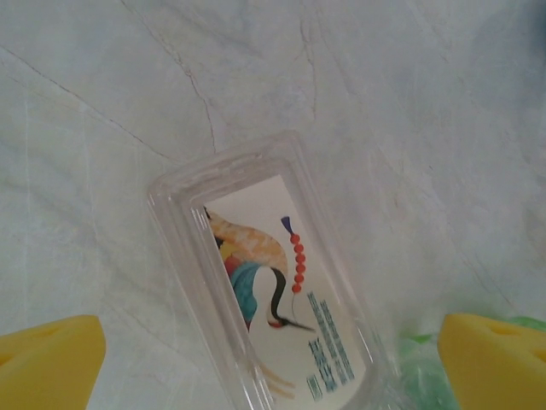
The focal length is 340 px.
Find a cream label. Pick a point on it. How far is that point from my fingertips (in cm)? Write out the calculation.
Where the fingertips would meet: at (271, 333), depth ≈ 9.3 cm
Cream label: at (311, 363), depth ≈ 10.4 cm
Ahead = object depth - fingertip depth = 10.4 - 9.3 = 1.1 cm
Right of the fingertips ≈ 1.3 cm
Down from the fingertips ≈ 1.4 cm
Straight-line distance = sqrt(ahead^2 + right^2 + down^2) = sqrt(1.1^2 + 1.3^2 + 1.4^2) = 2.2 cm
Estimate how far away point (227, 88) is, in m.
0.16
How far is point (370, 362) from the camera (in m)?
0.17
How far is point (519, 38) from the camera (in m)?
0.20
